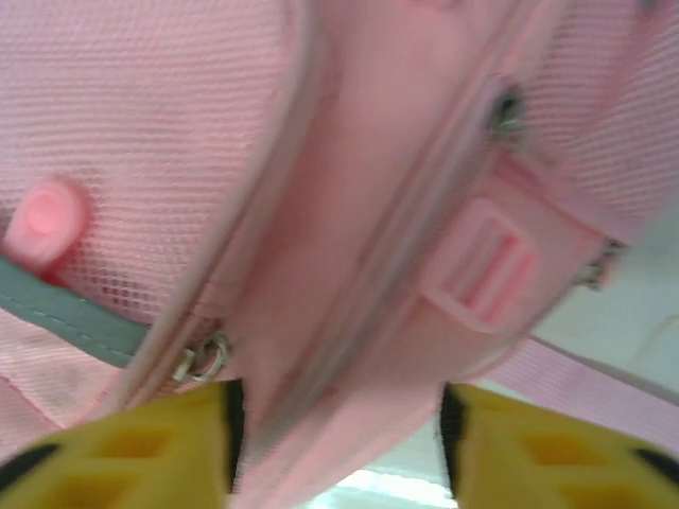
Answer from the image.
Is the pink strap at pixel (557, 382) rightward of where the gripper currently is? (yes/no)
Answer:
yes
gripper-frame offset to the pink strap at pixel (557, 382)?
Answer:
right: 97 mm, down: 63 mm, forward: 73 mm
